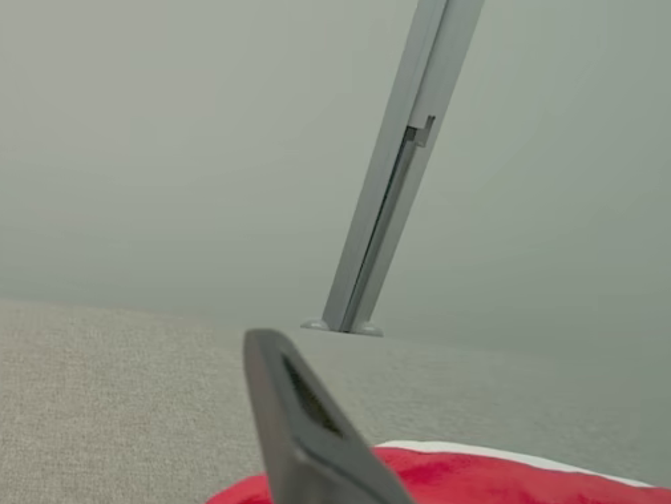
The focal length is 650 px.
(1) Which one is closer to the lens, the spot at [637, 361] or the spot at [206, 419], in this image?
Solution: the spot at [206, 419]
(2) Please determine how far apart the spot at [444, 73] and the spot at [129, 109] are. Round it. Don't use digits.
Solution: thirty-four centimetres
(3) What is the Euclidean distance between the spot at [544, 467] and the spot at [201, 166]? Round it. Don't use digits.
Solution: forty-six centimetres
